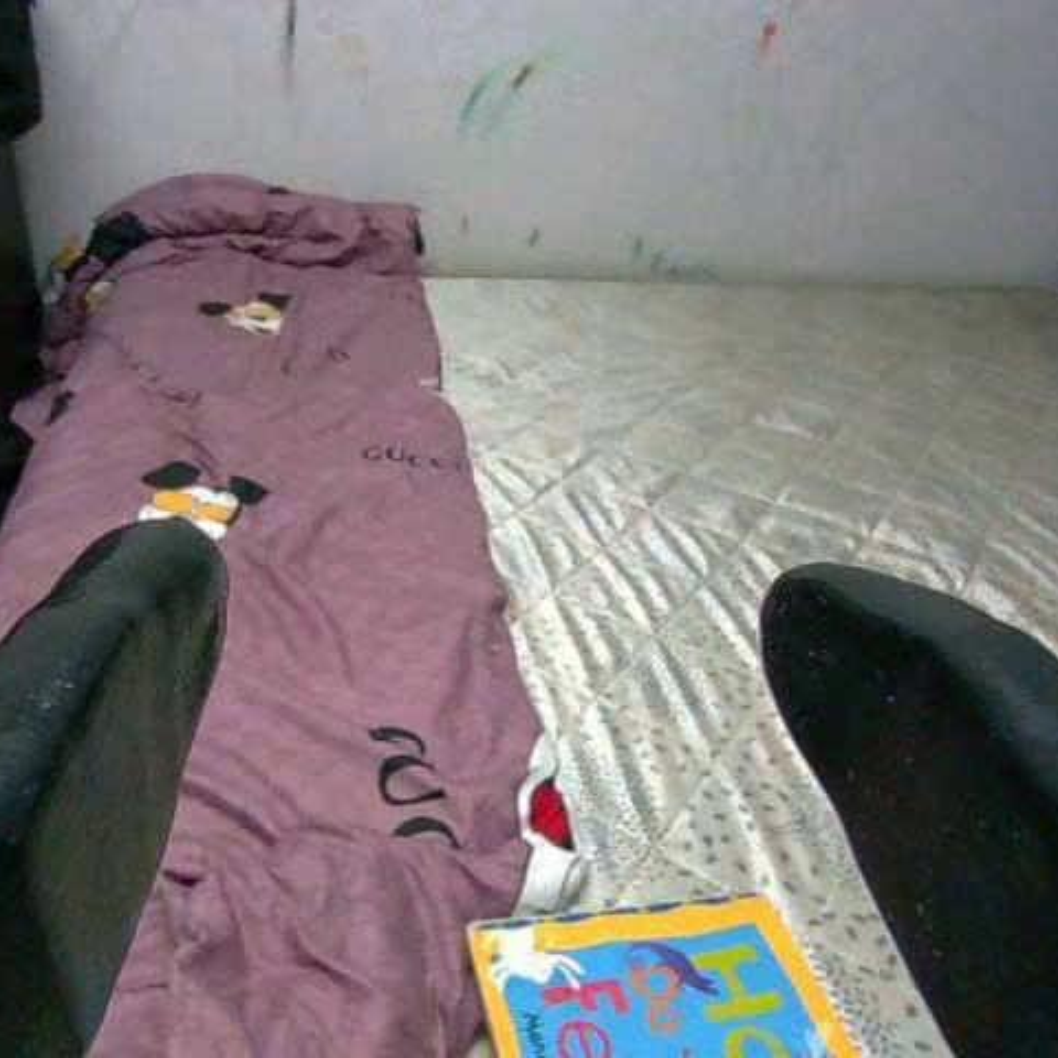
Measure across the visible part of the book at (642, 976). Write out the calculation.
Actual size ≈ 18.5 cm
Edge pixels: (477, 976), (812, 976)
Size in the image = 812 − 477 = 335 px
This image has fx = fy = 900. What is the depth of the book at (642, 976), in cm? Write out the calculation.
Distance = focal length × actual size ÷ size in the image = 900 × 18.5 ÷ 335 = 49.7 cm
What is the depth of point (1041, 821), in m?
0.060
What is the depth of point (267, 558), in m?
0.741
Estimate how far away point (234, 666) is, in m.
0.628
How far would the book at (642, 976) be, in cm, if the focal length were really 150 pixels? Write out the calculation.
Distance = focal length × actual size ÷ size in the image = 150 × 18.5 ÷ 335 = 8.3 cm
